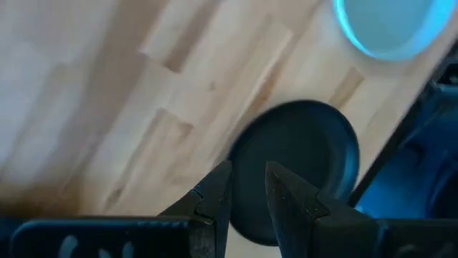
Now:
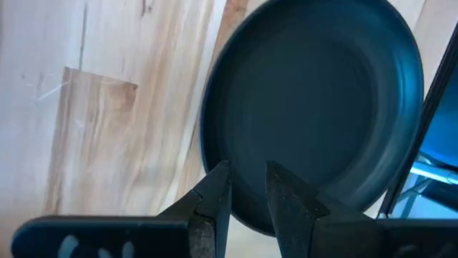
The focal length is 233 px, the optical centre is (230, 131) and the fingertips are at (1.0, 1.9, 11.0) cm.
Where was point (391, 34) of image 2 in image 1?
[345, 134]
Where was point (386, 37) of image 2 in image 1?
[342, 135]
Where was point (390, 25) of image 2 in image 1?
[345, 130]
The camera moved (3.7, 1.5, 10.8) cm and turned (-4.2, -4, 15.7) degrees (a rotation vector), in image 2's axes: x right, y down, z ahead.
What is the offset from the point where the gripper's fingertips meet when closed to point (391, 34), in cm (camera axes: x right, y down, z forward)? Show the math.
Same point in image 1: (345, 134)
Lens distortion: small
With the camera's turn undone = (345, 134) rotated by (4.2, 4, -15.7) degrees = (361, 82)
Parallax in y = 82 − 34 = 48 px
Pixels from centre = 82 − 131 = -49 px
Depth = (focal length × move down − pixels from centre × move ahead) / parallax = (233 × 1.5 − (-49) × 10.8) / 48 = (349.5 − (-529.2)) / 48 = 878.7 / 48 = 18.3 cm
Right of the camera ≈ 12.8 cm
Down from the camera ≈ -7.7 cm
Offset = (right, down, depth) − fingertips = (12.8, -7.7, 18.3) − (1.0, 1.9, 11.0) = (11.8, -9.6, 7.3) cm
Between the fingers? no
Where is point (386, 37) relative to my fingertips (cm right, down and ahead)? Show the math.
Same point in image 1: (342, 135)
Lens distortion: small
With the camera's turn undone = (342, 135) rotated by (4.2, 4, -15.7) degrees = (358, 84)
Parallax in y = 84 − 37 = 47 px
Pixels from centre = 84 − 131 = -47 px
Depth = (focal length × move down − pixels from centre × move ahead) / parallax = (233 × 1.5 − (-47) × 10.8) / 47 = (349.5 − (-507.6)) / 47 = 857.1 / 47 = 18.2 cm
Right of the camera ≈ 12.3 cm
Down from the camera ≈ -7.5 cm
Offset = (right, down, depth) − fingertips = (12.3, -7.5, 18.2) − (1.0, 1.9, 11.0) = (11.3, -9.4, 7.2) cm
Between the fingers? no
